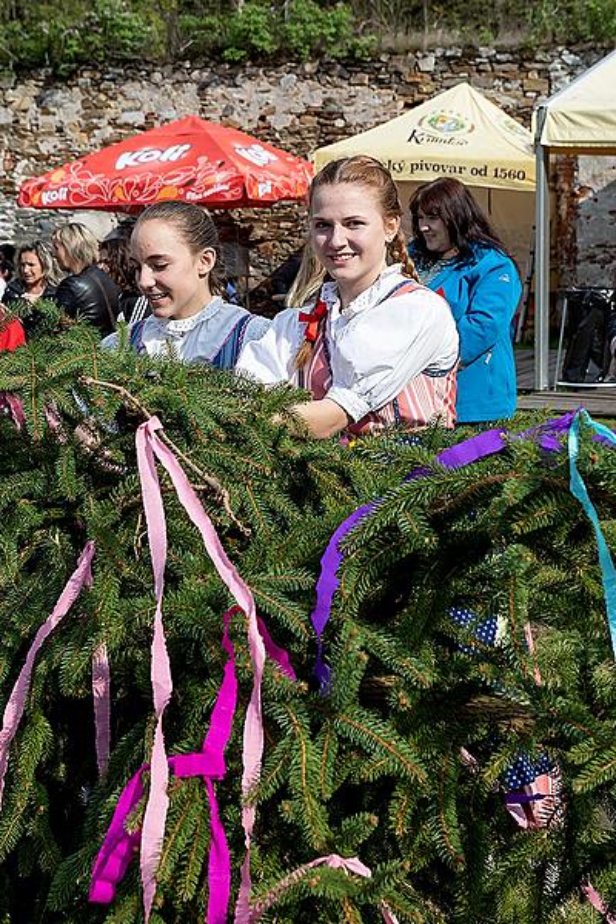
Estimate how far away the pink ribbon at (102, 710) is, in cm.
181.0
